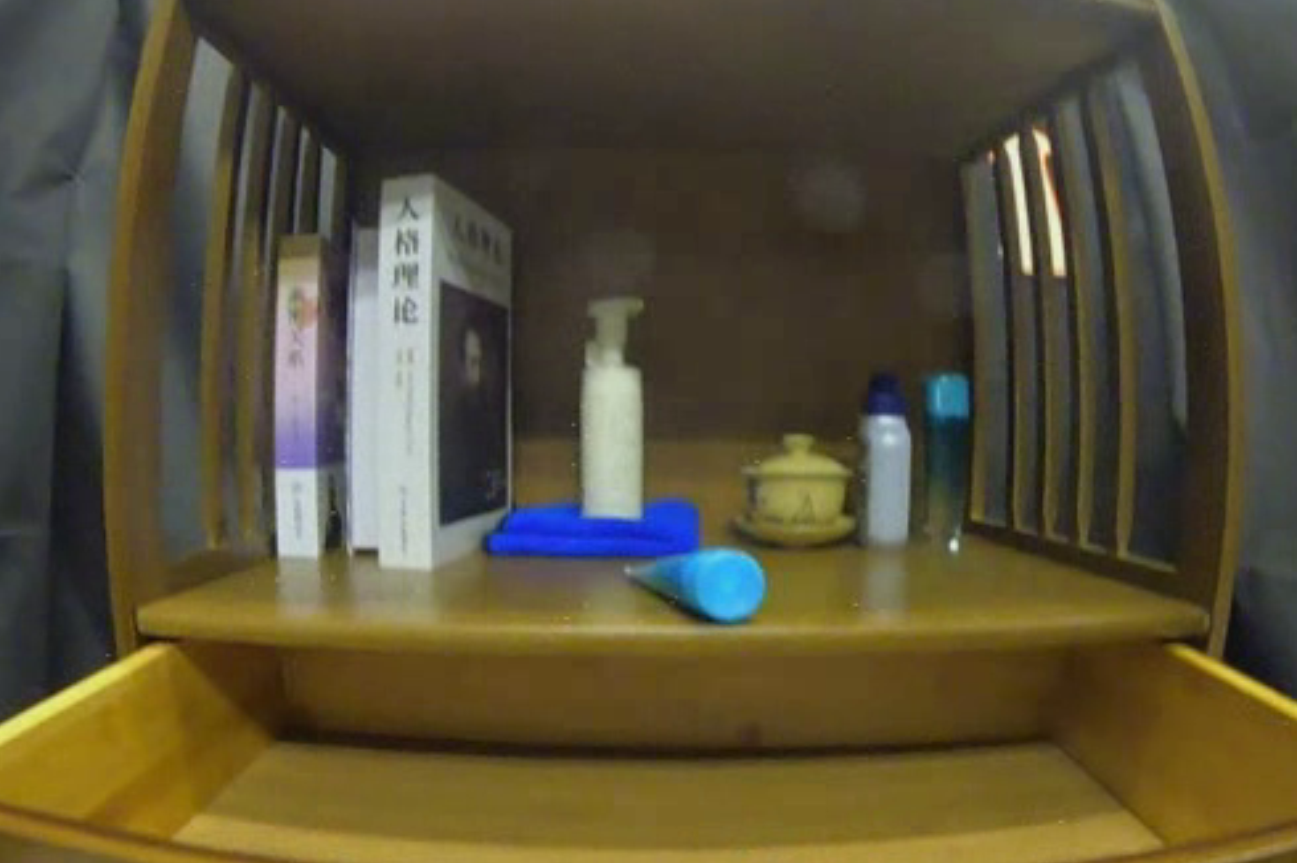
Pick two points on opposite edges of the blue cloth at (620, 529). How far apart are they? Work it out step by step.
True span ~ 13.6 cm
Edge pixels: (496, 529), (700, 529)
Span in the image = 700 - 496 = 204 px
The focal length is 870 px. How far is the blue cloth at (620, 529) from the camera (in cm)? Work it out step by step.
Distance = focal length * true span / span in the image = 870 * 13.6 / 204 = 58.0 cm
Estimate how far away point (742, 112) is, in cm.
57.6
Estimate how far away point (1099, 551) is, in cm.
45.7
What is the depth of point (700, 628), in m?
0.365
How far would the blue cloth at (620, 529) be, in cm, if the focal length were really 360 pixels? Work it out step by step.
Distance = focal length * true span / span in the image = 360 * 13.6 / 204 = 24.0 cm
